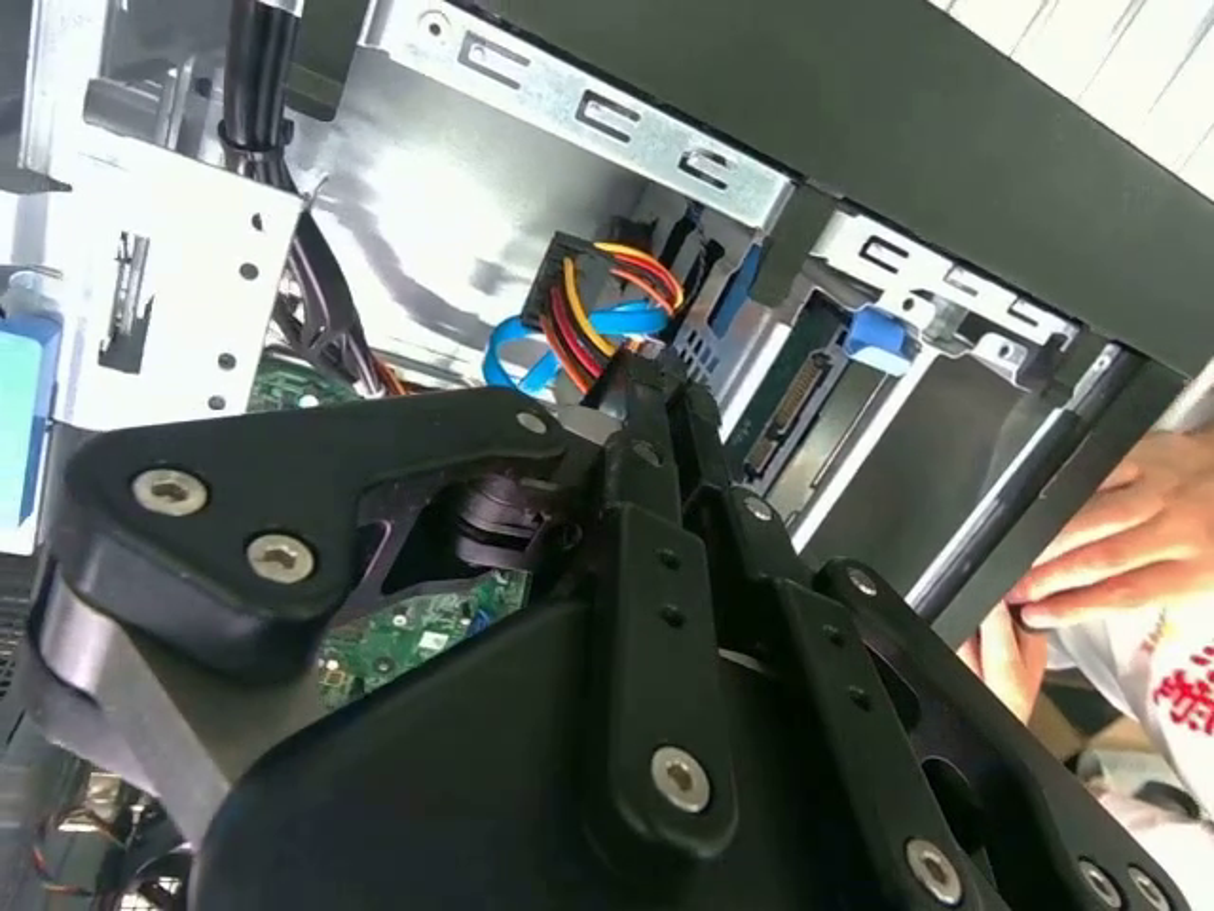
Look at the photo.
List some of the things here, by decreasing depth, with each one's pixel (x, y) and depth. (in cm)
- green circuit board: [355, 659], 39.5 cm
- green circuit board: [279, 384], 30.7 cm
- blue cable: [634, 317], 22.6 cm
- black metal rod: [1063, 431], 20.5 cm
- black cable bundle: [323, 325], 19.9 cm
- perforated metal bracket: [955, 310], 19.6 cm
- blue plastic latch: [879, 340], 18.9 cm
- perforated metal bracket: [217, 240], 14.0 cm
- perforated metal bracket: [448, 44], 12.4 cm

